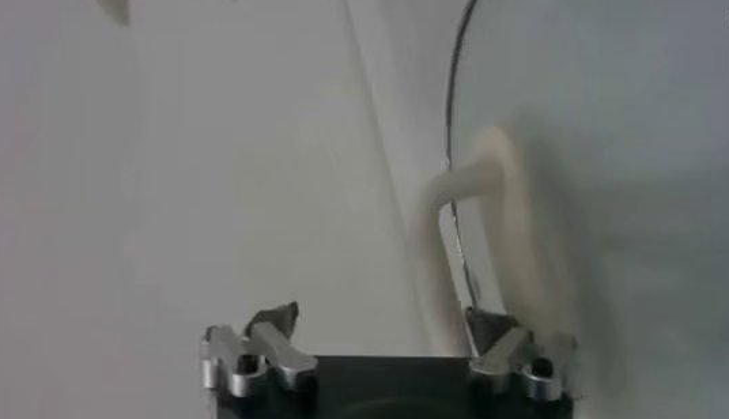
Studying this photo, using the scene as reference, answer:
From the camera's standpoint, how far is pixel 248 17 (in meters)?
0.57

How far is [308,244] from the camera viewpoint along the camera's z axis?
550 mm

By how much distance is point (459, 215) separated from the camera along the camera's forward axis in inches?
13.38

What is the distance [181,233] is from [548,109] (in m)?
0.45

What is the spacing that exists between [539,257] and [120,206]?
490 mm

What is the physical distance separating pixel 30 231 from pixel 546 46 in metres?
0.57

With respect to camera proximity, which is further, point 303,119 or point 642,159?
point 303,119

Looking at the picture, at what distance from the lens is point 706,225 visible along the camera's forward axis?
136mm

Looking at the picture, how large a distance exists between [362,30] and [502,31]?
30.4cm

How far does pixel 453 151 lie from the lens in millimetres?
320

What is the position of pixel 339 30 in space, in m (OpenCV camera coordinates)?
(-0.033, -0.232, 0.578)

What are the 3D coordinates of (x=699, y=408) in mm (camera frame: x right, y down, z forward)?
(117, 70, 155)

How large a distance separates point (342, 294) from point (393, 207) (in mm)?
125

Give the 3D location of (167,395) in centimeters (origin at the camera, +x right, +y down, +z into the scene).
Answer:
(-22.7, 21.4, 51.6)

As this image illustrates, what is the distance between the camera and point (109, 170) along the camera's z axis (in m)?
0.53

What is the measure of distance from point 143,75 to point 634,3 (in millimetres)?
549

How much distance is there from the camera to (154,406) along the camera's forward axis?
1.685 feet

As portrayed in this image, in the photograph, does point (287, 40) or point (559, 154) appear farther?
point (287, 40)

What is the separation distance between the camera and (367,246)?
21.99 inches

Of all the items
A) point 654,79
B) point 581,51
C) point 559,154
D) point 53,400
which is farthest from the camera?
point 53,400

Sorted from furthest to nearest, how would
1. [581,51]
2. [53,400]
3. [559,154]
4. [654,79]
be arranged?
[53,400] → [559,154] → [581,51] → [654,79]

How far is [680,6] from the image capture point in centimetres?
12.6

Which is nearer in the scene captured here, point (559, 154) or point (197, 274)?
point (559, 154)
